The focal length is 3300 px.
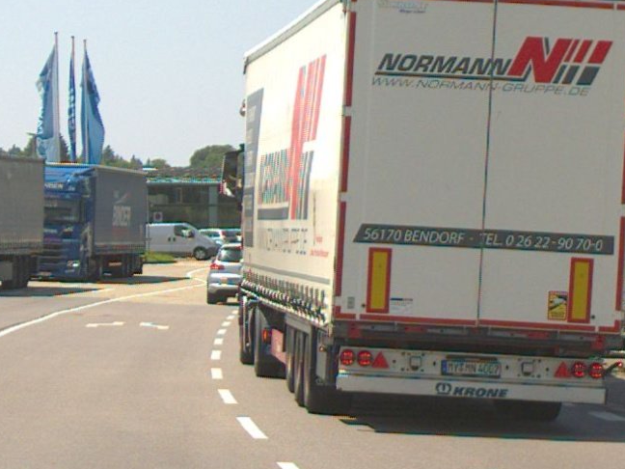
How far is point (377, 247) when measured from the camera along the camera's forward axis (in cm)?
2831

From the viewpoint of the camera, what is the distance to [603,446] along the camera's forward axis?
27594 millimetres

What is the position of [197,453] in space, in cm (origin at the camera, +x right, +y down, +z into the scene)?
(-89, 168, 2554)

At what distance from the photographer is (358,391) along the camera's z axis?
101ft

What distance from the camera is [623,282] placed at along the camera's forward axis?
2833 cm

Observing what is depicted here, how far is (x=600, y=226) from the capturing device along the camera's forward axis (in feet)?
92.9

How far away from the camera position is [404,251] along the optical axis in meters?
28.3

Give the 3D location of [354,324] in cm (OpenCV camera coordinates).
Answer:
(37, 78, 2902)

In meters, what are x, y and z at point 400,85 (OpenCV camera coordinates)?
(0.75, -1.26, 28.23)

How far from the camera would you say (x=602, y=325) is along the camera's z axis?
28327mm

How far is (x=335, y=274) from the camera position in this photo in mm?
31437

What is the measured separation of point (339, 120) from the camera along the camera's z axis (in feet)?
104
